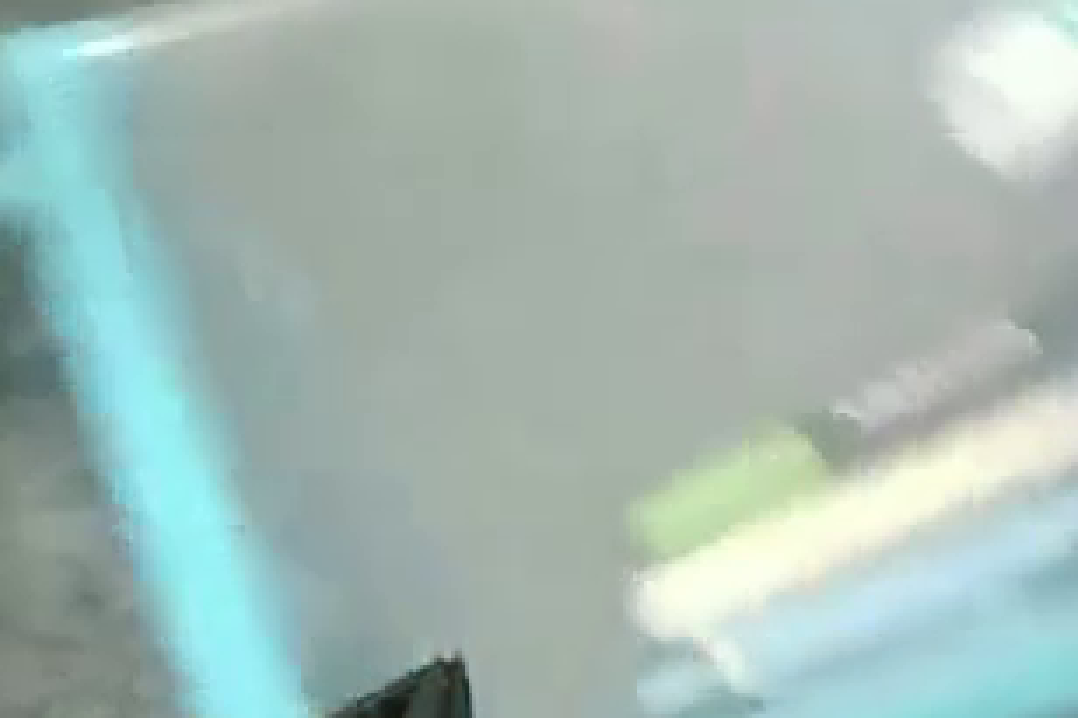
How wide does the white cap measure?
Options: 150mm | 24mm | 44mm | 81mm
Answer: 24mm
